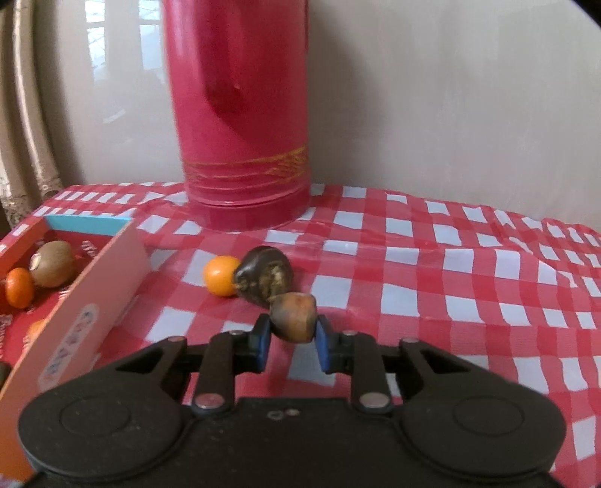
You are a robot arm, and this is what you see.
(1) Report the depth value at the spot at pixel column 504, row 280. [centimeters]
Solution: 20.9 centimeters
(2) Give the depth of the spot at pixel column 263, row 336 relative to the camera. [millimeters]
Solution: 106 millimeters
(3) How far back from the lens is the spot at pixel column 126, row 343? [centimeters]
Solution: 17.9 centimeters
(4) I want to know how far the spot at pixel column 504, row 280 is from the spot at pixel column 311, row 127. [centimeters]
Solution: 30.1 centimeters
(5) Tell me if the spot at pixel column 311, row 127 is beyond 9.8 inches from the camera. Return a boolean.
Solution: true
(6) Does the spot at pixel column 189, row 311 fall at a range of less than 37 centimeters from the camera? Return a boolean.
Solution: true
